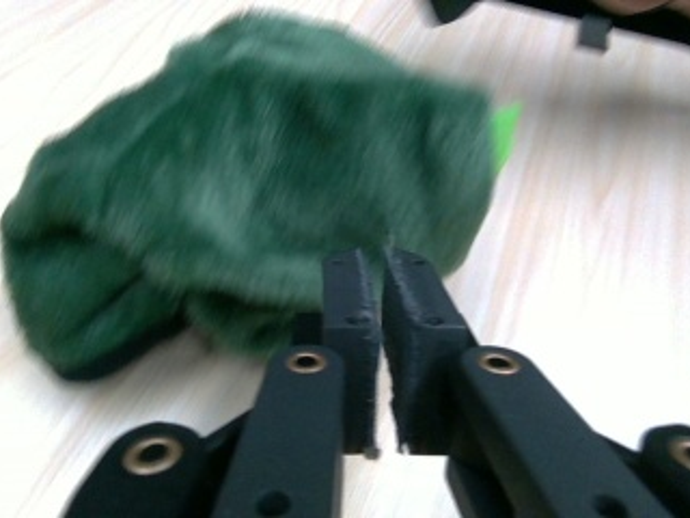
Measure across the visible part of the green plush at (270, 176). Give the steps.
Physical size: about 15.6 cm
Endpoints: (11, 292), (466, 89)
Size in pixels = sqrt((466 - 11)^2 + (292 - 89)^2) = 498 px
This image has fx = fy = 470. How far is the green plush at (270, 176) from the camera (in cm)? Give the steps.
Distance = focal length * physical size / size in pixels = 470 * 15.6 / 498 = 14.7 cm
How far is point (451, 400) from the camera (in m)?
0.08
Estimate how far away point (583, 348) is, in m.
0.18
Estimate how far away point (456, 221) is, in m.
0.15
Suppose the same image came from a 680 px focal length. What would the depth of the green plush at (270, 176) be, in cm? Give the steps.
Distance = focal length * physical size / size in pixels = 680 * 15.6 / 498 = 21.3 cm
